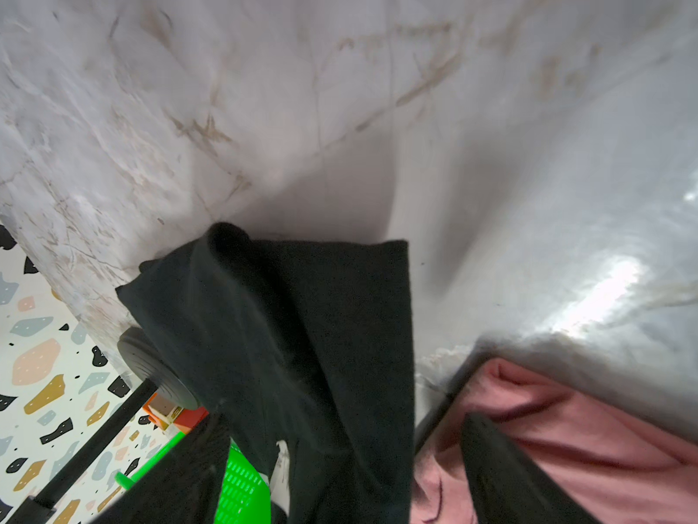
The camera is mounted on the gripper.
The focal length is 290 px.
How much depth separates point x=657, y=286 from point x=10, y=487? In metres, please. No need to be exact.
about 0.35 meters
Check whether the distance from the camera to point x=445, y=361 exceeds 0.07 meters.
yes
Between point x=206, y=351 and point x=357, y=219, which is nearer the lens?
point x=357, y=219
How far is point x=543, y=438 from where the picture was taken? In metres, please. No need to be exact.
about 0.11 meters
